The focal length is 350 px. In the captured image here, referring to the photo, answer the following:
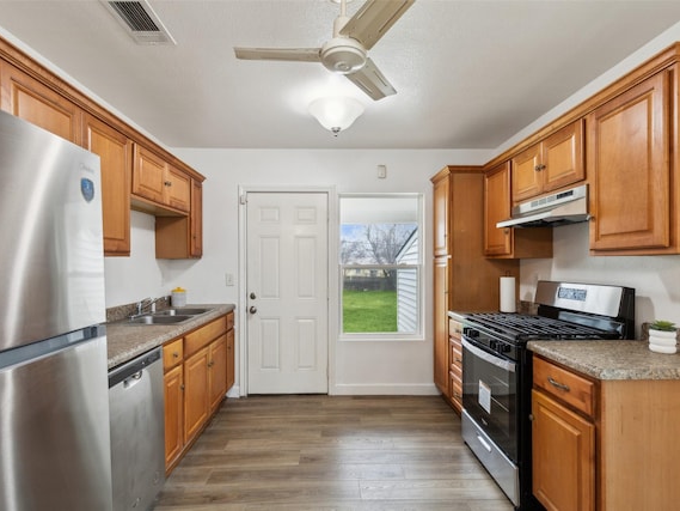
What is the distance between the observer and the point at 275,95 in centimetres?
244

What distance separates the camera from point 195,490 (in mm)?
2127

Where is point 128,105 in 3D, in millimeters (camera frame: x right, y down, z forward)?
(-1577, -1113, 2607)

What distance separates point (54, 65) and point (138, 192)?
0.82m

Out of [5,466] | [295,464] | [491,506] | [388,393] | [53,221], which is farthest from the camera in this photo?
[388,393]

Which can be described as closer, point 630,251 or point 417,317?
point 630,251

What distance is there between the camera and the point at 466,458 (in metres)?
2.44

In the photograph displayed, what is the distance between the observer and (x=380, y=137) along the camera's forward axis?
325 centimetres

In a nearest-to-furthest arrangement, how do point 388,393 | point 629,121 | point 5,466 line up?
1. point 5,466
2. point 629,121
3. point 388,393

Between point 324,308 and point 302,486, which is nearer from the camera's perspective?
point 302,486

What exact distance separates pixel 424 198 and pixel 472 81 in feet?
4.76

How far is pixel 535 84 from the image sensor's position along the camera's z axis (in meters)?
2.32

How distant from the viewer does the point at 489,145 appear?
354 centimetres

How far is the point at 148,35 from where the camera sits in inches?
69.6

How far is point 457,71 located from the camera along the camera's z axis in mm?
2137

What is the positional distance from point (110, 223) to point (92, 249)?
994 mm

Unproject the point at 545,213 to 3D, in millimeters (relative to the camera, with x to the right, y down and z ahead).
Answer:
(1272, -259, 2191)

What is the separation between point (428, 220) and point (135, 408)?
2.91m

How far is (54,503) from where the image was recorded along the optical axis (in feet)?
3.23

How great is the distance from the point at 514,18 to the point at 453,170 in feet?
4.98

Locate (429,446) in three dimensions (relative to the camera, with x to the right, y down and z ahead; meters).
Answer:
(0.66, 1.40, 2.59)

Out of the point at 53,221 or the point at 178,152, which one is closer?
the point at 53,221

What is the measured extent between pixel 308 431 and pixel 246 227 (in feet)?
6.52
